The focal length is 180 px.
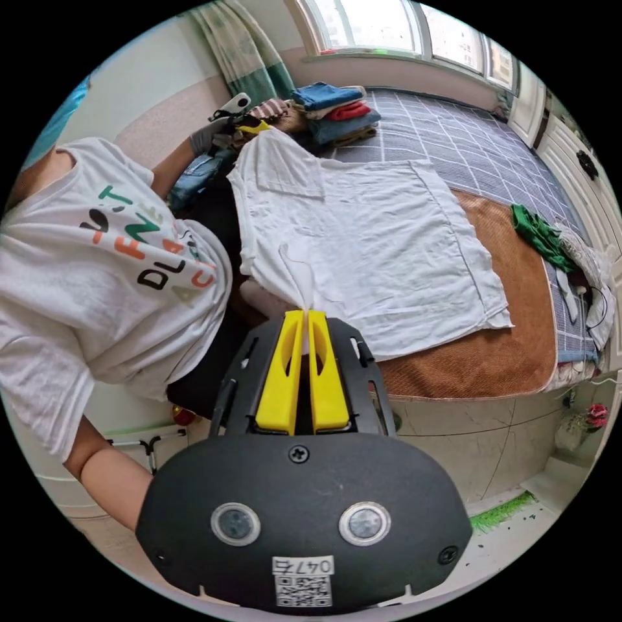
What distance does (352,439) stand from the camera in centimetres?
5.0

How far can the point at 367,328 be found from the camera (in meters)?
0.46

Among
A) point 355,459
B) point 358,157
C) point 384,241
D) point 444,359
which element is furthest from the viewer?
point 358,157

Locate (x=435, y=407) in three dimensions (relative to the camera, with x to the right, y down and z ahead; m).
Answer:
(0.762, 0.568, 0.890)

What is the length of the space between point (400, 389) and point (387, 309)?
21.9cm

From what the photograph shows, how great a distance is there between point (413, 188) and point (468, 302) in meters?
0.49

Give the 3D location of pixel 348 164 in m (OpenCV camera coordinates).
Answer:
(0.153, -0.640, 0.605)

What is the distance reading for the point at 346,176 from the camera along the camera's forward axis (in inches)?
23.78

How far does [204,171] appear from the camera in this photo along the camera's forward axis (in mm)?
572

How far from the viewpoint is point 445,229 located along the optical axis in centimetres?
49.2

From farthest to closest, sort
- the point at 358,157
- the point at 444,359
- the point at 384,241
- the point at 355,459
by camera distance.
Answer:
the point at 358,157 > the point at 384,241 > the point at 444,359 > the point at 355,459

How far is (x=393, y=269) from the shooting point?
19.44 inches

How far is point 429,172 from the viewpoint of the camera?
0.57 meters

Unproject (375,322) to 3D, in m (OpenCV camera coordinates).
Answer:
(0.164, 0.018, 0.459)

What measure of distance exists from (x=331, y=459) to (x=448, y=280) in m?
0.59

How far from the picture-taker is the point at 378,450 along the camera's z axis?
0.153 ft

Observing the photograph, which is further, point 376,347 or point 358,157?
point 358,157

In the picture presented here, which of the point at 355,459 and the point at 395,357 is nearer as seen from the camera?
the point at 355,459

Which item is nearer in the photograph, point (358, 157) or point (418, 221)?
point (418, 221)

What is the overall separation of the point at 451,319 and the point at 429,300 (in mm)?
85

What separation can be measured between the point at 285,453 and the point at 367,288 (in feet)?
1.58

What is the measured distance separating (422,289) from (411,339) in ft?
0.47

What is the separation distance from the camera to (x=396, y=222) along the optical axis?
1.743ft
